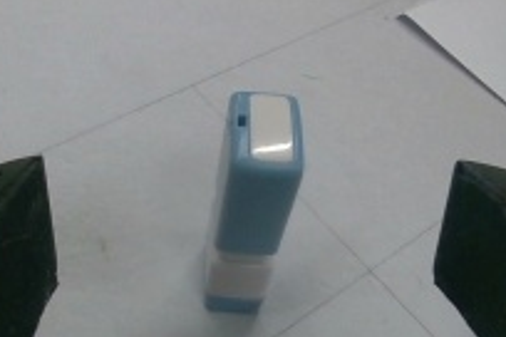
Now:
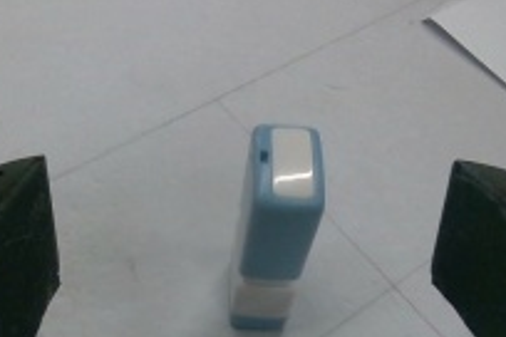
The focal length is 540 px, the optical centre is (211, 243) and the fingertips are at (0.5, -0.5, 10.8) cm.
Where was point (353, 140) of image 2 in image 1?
[329, 129]
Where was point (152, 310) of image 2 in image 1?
[124, 292]
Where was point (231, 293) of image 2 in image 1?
[206, 273]
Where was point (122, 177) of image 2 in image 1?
[95, 159]
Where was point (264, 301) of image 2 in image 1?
[240, 278]
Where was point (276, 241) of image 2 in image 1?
[253, 211]
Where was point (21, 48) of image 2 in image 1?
out of view
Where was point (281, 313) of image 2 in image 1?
[257, 294]
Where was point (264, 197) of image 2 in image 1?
[242, 161]
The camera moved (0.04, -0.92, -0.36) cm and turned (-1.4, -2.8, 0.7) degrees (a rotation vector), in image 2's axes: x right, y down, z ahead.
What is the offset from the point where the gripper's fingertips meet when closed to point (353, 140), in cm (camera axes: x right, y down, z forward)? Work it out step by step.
Same point in image 1: (329, 129)
Lens distortion: small
Without the rotation = (329, 129) rotated by (1.4, 2.8, -0.7) degrees = (356, 112)
Shift in y = 112 - 140 = -28 px
Pixels from centre = 112 - 243 = -131 px
Depth = (focal length * move down - pixels from centre * move ahead) / shift = (540 * (-0.92) - (-131) * (-0.36)) / (-28) = (-496.8 - 47.16) / (-28) = -543.96 / (-28) = 19.4 cm
Right of the camera = (x - centre x) * depth / focal length = (353 - 211) * 19.4 / 540 = 5.1 cm
Down from the camera = (y - centre y) * depth / focal length = (140 - 243) * 19.4 / 540 = -3.7 cm
Offset = (right, down, depth) - fingertips = (5.1, -3.7, 19.4) - (0.5, -0.5, 10.8) = (4.6, -3.2, 8.6) cm
Is that point where the fingertips would close? no
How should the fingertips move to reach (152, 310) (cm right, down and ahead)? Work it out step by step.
Same point in image 1: (124, 292)
Lens distortion: small
Without the rotation = (124, 292) rotated by (1.4, 2.8, -0.7) degrees = (152, 279)
Shift in y = 279 - 310 = -31 px
Pixels from centre = 279 - 243 = 36 px
Depth = (focal length * move down - pixels from centre * move ahead) / shift = (540 * (-0.92) - 36 * (-0.36)) / (-31) = (-496.8 - (-12.96)) / (-31) = -483.84 / (-31) = 15.6 cm
Right of the camera = (x - centre x) * depth / focal length = (152 - 211) * 15.6 / 540 = -1.7 cm
Down from the camera = (y - centre y) * depth / focal length = (310 - 243) * 15.6 / 540 = 1.9 cm
Offset = (right, down, depth) - fingertips = (-1.7, 1.9, 15.6) - (0.5, -0.5, 10.8) = (-2.2, 2.4, 4.8) cm
Is that point where the fingertips would close? no
